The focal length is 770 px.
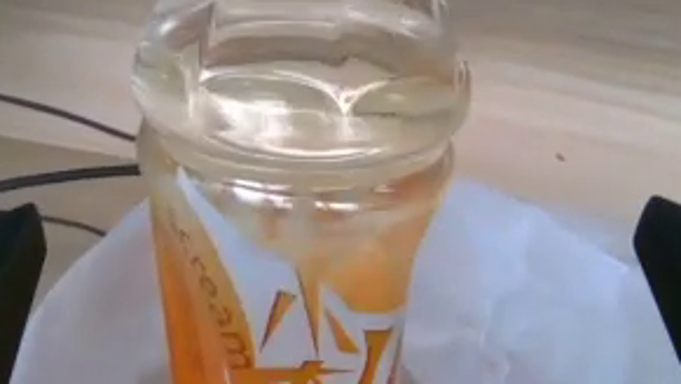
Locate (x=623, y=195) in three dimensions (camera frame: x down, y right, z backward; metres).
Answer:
(0.003, 0.153, -0.432)

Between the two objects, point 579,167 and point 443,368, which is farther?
point 579,167

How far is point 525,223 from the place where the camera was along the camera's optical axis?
288 mm

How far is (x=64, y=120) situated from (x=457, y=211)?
0.300 meters

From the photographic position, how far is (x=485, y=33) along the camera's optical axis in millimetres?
410

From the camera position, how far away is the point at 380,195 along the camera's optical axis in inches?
5.38

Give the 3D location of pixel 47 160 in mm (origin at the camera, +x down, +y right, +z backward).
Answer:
(-19, -184, -476)

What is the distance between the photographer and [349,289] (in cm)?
14.2

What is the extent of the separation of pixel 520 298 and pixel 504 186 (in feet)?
0.552

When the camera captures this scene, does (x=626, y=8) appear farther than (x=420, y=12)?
Yes

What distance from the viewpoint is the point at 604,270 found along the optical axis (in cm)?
28.2

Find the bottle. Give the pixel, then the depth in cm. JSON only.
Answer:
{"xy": [293, 328], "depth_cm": 14.5}

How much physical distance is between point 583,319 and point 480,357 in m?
0.039

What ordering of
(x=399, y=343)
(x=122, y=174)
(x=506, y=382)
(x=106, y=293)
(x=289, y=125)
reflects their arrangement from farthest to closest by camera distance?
(x=122, y=174), (x=506, y=382), (x=106, y=293), (x=399, y=343), (x=289, y=125)

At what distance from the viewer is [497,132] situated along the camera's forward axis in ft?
1.419

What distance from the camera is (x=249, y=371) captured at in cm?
15.1

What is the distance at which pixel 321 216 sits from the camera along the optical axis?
13.5 cm
